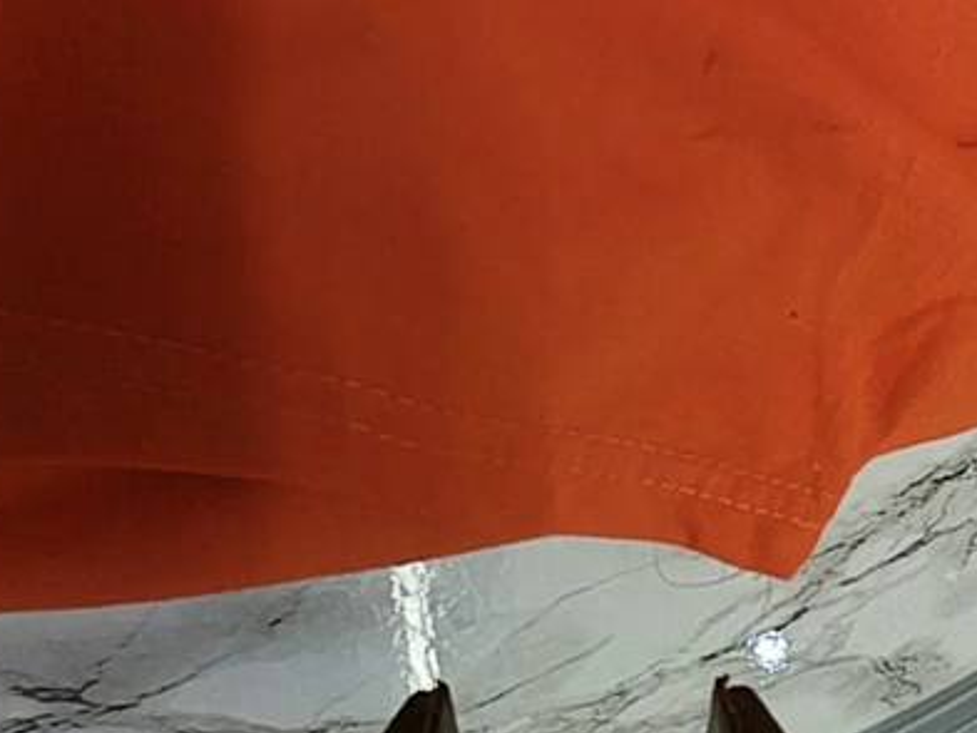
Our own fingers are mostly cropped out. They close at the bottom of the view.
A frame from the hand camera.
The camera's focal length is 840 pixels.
Q: To point the jaws dead-on at the orange cloth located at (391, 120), how much should they move horizontally and vertically in the end effector's frame, in cm?
A: 2.4 to the left / 6.4 up
Q: After going 9.9 cm forward, am I still short of the orange cloth? True or false?
A: False
